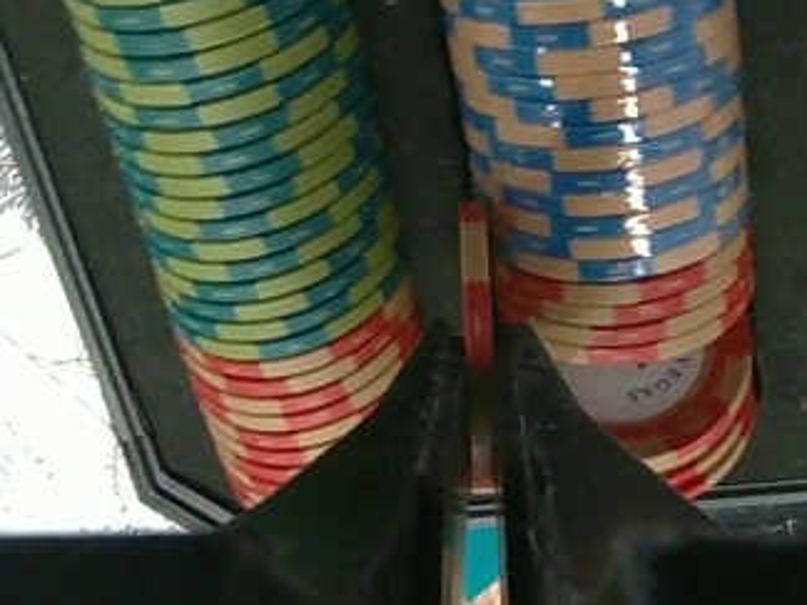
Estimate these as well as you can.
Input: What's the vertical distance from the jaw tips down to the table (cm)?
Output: approx. 7.2 centimeters
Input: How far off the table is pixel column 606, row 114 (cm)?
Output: approx. 7.0 centimeters
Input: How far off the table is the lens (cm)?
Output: approx. 19.6 centimeters
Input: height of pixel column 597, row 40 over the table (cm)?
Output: approx. 7.0 centimeters
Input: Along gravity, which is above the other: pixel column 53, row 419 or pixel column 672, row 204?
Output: pixel column 672, row 204
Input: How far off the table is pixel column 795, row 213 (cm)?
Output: approx. 5.4 centimeters
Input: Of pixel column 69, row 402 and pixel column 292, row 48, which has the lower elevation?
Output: pixel column 69, row 402
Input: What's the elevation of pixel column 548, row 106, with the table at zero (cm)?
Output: approx. 6.9 centimeters
